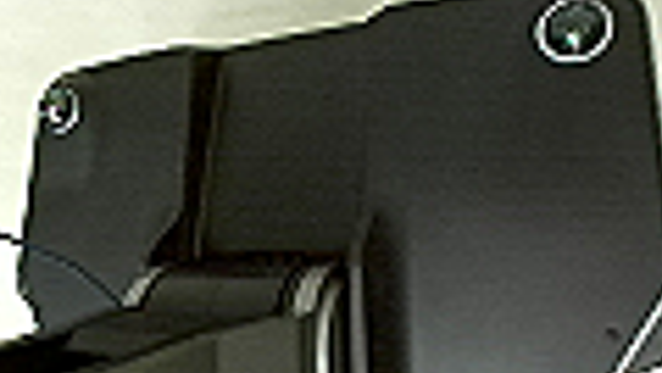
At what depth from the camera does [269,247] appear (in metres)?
0.48

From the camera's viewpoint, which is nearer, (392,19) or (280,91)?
(392,19)

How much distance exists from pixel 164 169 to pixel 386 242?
0.820 feet

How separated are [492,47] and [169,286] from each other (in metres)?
0.32

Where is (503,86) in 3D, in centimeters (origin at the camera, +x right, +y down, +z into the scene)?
(14.0, -8.1, 40.9)

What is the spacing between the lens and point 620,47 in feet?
1.26

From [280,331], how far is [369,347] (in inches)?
3.77

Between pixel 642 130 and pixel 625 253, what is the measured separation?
0.09 metres

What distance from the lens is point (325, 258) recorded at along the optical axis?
1.388ft

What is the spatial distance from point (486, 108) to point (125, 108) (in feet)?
1.26

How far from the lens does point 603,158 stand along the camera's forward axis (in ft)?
1.25

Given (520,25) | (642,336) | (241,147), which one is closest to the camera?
(642,336)

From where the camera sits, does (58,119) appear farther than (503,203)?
Yes

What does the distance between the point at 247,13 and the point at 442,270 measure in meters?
0.59

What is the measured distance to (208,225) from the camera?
0.52m

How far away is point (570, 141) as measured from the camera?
39.0cm

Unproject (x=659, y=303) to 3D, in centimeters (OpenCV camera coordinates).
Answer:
(23.2, 8.3, 35.6)

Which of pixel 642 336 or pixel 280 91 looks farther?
pixel 280 91

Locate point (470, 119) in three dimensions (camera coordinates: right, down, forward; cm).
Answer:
(11.4, -5.5, 41.4)

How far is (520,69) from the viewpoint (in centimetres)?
40.6

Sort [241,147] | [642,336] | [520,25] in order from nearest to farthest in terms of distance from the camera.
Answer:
[642,336]
[520,25]
[241,147]

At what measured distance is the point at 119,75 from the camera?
56.6cm

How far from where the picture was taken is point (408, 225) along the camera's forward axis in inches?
16.20
